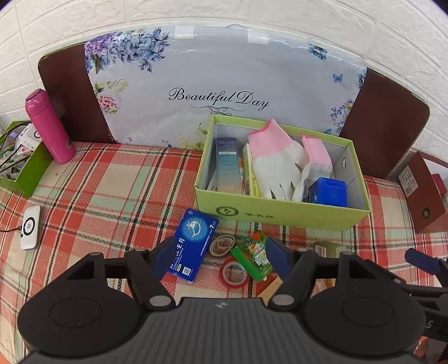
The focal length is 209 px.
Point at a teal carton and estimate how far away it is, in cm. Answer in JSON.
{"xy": [228, 165], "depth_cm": 36.0}
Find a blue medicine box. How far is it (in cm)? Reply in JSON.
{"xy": [193, 248], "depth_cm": 30.2}
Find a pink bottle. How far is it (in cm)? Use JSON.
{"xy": [48, 126], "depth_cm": 32.5}
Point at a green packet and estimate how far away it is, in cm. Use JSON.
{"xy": [252, 258], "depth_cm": 28.1}
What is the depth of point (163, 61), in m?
0.28
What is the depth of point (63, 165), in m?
0.40
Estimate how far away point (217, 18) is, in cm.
23.1
